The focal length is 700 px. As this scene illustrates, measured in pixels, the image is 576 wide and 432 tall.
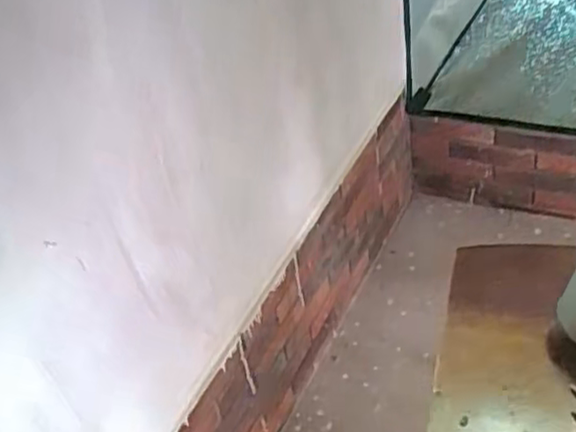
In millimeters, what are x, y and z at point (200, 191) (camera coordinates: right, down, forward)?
(-132, -37, 1070)

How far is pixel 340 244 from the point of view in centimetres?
165.8

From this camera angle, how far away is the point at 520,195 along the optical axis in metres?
1.917

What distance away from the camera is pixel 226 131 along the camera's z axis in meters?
1.087

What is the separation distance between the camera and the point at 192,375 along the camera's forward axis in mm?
1177

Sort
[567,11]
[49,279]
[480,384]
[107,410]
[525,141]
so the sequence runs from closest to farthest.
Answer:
[567,11], [480,384], [49,279], [107,410], [525,141]

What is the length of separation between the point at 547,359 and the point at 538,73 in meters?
0.314

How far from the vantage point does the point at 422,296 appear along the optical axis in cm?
179.7

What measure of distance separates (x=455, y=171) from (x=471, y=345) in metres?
1.203

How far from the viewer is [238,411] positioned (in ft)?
4.443

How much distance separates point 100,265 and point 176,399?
32.5 cm

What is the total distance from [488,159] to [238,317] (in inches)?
36.49

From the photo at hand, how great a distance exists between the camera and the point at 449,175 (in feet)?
6.464

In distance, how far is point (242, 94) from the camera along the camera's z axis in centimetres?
107.0

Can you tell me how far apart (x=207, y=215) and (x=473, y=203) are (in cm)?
109.9

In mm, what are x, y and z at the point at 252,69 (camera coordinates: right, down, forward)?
(-52, -217, 1053)

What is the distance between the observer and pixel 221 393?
1281mm

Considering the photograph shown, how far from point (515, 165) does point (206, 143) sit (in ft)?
3.598

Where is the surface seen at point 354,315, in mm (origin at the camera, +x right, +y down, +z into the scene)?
(171, 254, 1775)

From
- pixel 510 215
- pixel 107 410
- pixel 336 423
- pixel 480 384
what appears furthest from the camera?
pixel 510 215

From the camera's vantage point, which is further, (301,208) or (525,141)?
(525,141)

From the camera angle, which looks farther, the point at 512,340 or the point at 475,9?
the point at 512,340

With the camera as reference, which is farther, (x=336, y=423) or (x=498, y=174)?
(x=498, y=174)
